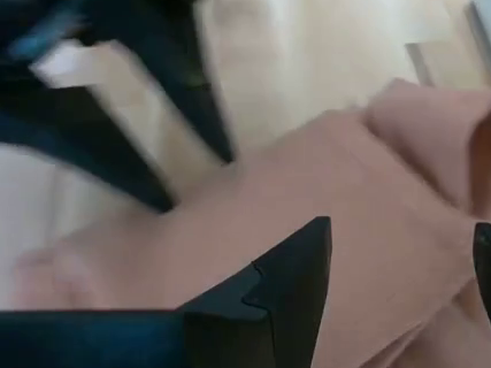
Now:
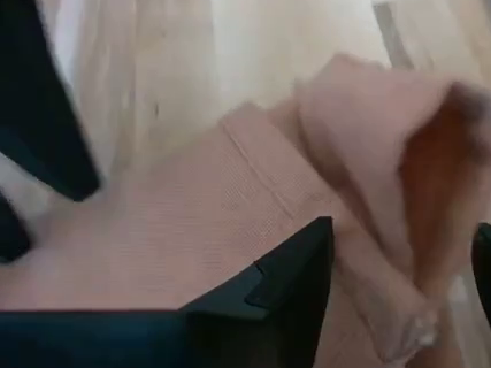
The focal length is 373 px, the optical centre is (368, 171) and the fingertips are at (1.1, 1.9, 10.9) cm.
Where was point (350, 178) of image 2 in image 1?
[422, 159]
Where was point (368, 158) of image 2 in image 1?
[439, 145]
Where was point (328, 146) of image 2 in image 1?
[399, 139]
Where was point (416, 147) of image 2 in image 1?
[475, 137]
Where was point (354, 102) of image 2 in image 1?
[425, 107]
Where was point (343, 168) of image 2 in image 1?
[416, 152]
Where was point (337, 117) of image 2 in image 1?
[408, 120]
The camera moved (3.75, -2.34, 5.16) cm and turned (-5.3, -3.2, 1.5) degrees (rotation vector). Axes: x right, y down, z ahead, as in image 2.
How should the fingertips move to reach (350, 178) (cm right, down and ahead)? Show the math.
In image 1: (422, 159)
Lens distortion: small
With the camera's turn undone = (422, 159) rotated by (5.3, 3.2, -1.5) degrees = (443, 122)
Disparity in x = 443 − 350 = 93 px
Pixels from centre = 443 − 368 = 75 px
Depth = (focal length × move right − pixels from centre × move ahead) ÷ disparity = (373 × 3.75 − 75 × 5.16) ÷ 93 = (1398.75 − 387) ÷ 93 = 1011.75 ÷ 93 = 10.9 cm
Right of the camera = (x − centre x) × depth ÷ focal length = (350 − 368) × 10.9 ÷ 373 = -0.5 cm
Down from the camera = (y − centre y) × depth ÷ focal length = (178 − 171) × 10.9 ÷ 373 = 0.2 cm
Offset = (right, down, depth) − fingertips = (-0.5, 0.2, 10.9) − (1.1, 1.9, 10.9) = (-1.6, -1.7, 0.0) cm
If I closed now, would that point be between the fingertips? maybe
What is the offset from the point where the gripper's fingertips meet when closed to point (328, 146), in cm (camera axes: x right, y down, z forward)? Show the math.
In image 1: (399, 139)
Lens distortion: small
With the camera's turn undone = (399, 139) rotated by (5.3, 3.2, -1.5) degrees = (419, 102)
Disparity in x = 419 − 328 = 91 px
Pixels from centre = 419 − 368 = 51 px
Depth = (focal length × move right − pixels from centre × move ahead) ÷ disparity = (373 × 3.75 − 51 × 5.16) ÷ 91 = (1398.75 − 263.16) ÷ 91 = 1135.59 ÷ 91 = 12.5 cm
Right of the camera = (x − centre x) × depth ÷ focal length = (328 − 368) × 12.5 ÷ 373 = -1.3 cm
Down from the camera = (y − centre y) × depth ÷ focal length = (146 − 171) × 12.5 ÷ 373 = -0.8 cm
Offset = (right, down, depth) − fingertips = (-1.3, -0.8, 12.5) − (1.1, 1.9, 10.9) = (-2.4, -2.7, 1.6) cm
If I closed now, would that point be between the fingertips? no
